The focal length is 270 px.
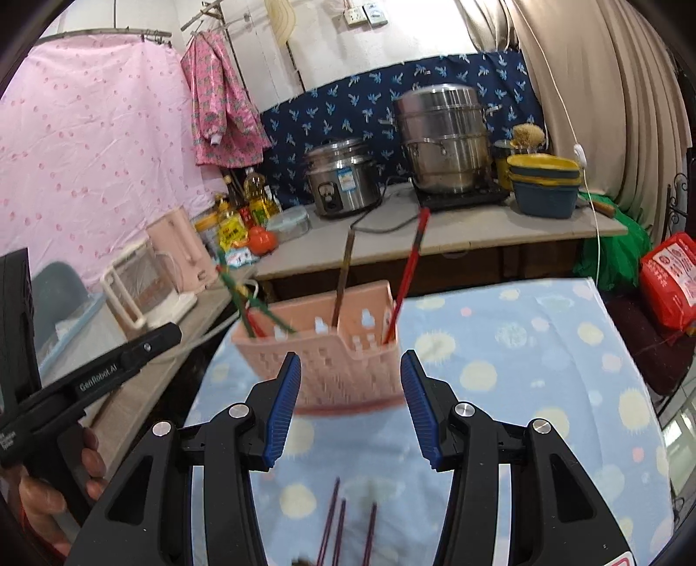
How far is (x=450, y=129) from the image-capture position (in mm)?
590

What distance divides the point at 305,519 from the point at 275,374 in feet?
0.590

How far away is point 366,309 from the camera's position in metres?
0.309

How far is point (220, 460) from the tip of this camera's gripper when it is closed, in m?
0.083

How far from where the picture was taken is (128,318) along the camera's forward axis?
19.05 inches

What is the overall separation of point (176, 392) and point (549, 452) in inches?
30.52

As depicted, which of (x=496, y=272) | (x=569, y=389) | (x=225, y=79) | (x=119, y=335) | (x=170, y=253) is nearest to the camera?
(x=569, y=389)

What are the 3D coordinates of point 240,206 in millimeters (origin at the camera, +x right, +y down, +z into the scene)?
(-449, -355, 1005)

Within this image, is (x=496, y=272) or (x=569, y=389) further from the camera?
(x=496, y=272)

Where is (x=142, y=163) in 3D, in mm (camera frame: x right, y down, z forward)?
(-751, -466, 671)

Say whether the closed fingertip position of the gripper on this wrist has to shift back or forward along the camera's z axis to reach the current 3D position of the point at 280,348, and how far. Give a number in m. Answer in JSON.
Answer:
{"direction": "forward", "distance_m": 0.144}

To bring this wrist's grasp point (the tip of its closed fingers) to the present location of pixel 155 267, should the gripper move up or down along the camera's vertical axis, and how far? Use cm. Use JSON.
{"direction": "up", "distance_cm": 10.1}

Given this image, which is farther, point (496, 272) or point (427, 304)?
point (496, 272)

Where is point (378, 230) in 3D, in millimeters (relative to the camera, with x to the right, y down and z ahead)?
(77, -172, 723)

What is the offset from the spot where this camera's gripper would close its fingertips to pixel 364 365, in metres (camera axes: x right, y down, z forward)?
(0.014, 0.039, 0.149)

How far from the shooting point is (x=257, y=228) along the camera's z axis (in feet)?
2.943

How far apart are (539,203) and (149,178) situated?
4.065 ft

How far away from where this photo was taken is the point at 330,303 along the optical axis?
307 mm

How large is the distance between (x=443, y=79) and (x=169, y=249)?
111.0 cm

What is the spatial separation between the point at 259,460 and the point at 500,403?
0.984 ft

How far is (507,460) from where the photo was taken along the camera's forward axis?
62 mm

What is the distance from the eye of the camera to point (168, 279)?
59.2cm

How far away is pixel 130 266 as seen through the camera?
48.3 cm

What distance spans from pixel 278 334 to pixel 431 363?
0.698 feet

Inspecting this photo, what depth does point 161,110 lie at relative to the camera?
2.333 ft

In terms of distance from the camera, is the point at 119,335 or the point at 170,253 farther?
the point at 170,253

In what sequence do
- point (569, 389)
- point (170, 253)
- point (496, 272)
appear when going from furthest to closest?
point (496, 272) > point (170, 253) > point (569, 389)
